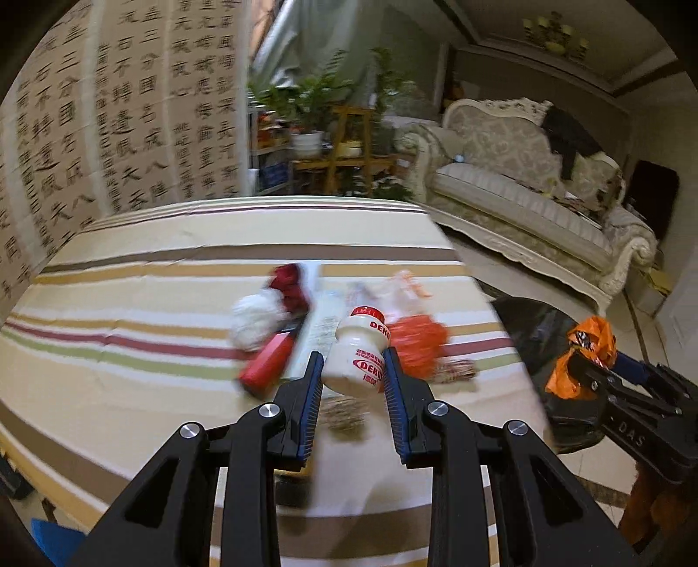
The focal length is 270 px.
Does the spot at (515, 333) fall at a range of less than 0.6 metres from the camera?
yes
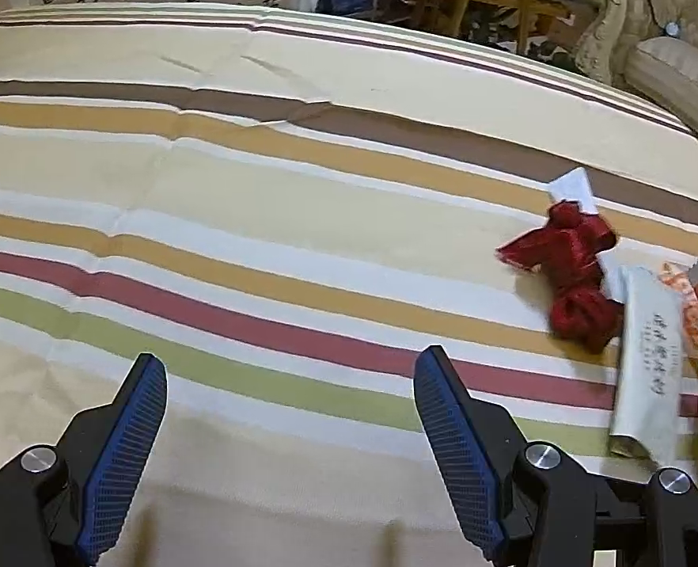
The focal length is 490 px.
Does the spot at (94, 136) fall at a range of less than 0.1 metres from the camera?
no
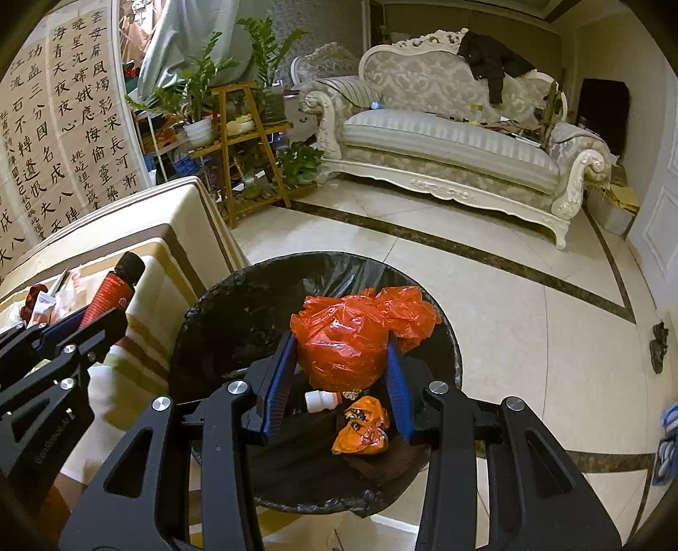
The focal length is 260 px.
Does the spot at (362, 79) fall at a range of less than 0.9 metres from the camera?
no
